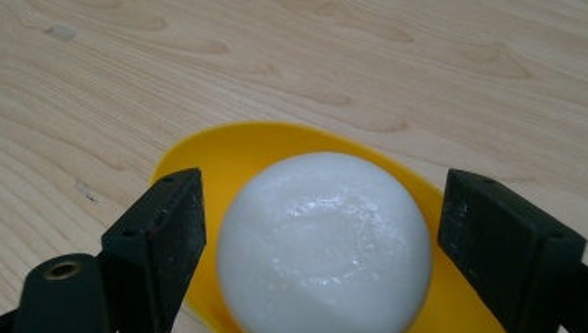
Which is closer to the camera if you compare the shallow yellow dish at <215, 159> and the white ball at <323, 255>?
=> The white ball.
what is distance of the spot at <537, 42> to the camera
(Unit: millimetres)
=> 212 millimetres.
Judging from the image, how far is the shallow yellow dish at <215, 159> from the white ball at <323, 255>? (Unit: millimetres)
=> 59 millimetres.
What's the straight distance from the spot at <537, 42> over to the spot at <497, 55>? (Unit: millimetres)
=> 26 millimetres.
What's the range from the camera to the spot at <375, 192>? (Unit: millimetres)
=> 108 millimetres.
Tell me how far it is between the spot at <84, 262> and the spot at <19, 27>. (Unit: millimetres)
=> 259 millimetres.
what is distance of the spot at <497, 55> to the camera
(Unit: millimetres)
=> 209 millimetres.
Say how far the spot at <145, 9> is from the spot at <57, 2>. (Unit: millimetres)
=> 67 millimetres.
